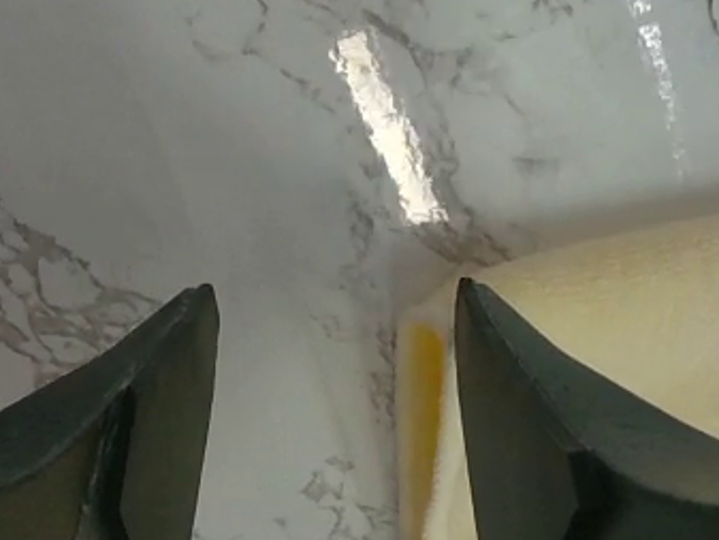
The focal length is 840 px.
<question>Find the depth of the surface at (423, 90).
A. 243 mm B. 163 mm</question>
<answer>B. 163 mm</answer>
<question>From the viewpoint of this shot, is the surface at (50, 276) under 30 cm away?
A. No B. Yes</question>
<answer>B. Yes</answer>
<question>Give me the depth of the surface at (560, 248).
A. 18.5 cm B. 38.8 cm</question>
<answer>A. 18.5 cm</answer>
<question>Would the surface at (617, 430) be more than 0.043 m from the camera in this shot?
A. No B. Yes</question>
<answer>B. Yes</answer>
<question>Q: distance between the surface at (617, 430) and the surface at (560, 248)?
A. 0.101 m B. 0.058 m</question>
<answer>A. 0.101 m</answer>
